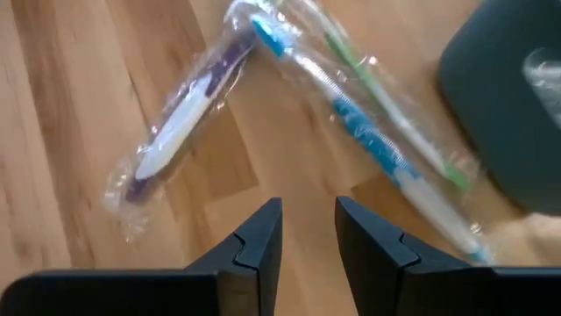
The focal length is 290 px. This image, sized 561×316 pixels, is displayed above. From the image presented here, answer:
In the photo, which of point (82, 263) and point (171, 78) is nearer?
point (82, 263)

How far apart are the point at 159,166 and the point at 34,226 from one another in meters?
0.06

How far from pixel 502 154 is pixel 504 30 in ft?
0.21

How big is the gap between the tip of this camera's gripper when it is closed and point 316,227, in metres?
0.04

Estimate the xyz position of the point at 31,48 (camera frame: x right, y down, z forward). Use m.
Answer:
(-0.129, -0.055, 0.142)

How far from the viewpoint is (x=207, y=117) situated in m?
0.15

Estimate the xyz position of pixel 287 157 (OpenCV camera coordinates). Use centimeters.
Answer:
(0.0, 0.0, 15.1)

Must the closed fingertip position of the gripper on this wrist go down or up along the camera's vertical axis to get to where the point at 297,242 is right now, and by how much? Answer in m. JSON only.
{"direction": "down", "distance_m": 0.023}

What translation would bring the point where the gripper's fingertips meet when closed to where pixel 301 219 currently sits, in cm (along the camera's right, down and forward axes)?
(-0.3, 1.2, 3.4)

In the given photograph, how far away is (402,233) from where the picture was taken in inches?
2.91

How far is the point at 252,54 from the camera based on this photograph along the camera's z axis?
16.2 centimetres

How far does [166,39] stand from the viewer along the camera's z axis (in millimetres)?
157

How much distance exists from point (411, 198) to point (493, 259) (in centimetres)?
5.5

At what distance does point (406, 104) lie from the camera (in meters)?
0.17

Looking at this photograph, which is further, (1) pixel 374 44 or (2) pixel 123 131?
(1) pixel 374 44

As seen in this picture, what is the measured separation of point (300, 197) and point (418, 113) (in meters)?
0.09

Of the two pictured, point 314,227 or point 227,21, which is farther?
point 227,21

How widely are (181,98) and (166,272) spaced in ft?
0.41

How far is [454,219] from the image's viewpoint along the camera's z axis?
14.8cm

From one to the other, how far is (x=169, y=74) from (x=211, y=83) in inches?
0.99

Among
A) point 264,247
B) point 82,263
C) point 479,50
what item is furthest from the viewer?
point 479,50

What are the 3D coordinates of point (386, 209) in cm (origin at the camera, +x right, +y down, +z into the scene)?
(5.4, 2.8, 15.3)

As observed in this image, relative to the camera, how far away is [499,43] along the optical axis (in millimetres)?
132

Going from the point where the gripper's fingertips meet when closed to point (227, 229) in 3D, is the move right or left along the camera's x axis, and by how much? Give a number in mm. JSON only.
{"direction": "left", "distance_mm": 38}

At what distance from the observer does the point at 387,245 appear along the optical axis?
6.7 centimetres

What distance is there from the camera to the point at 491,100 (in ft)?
0.48

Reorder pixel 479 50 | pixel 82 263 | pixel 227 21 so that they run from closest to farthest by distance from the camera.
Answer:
pixel 82 263 → pixel 479 50 → pixel 227 21
